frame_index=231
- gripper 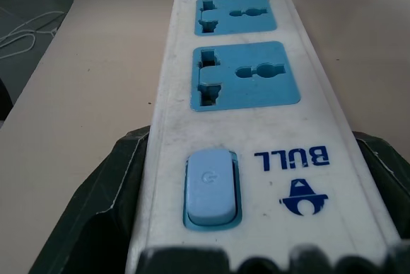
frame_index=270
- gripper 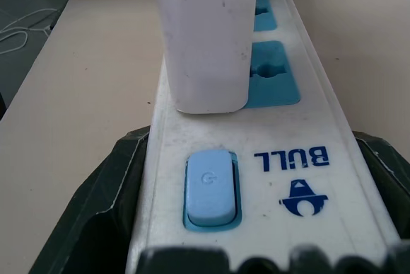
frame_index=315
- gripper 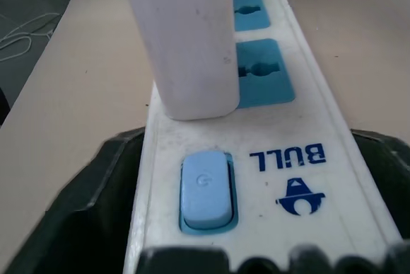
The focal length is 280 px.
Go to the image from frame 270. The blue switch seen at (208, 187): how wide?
around 0.4 inches
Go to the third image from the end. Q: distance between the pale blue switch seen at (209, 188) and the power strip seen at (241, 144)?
around 0.6 inches
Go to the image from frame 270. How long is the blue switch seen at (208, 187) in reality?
around 0.7 inches
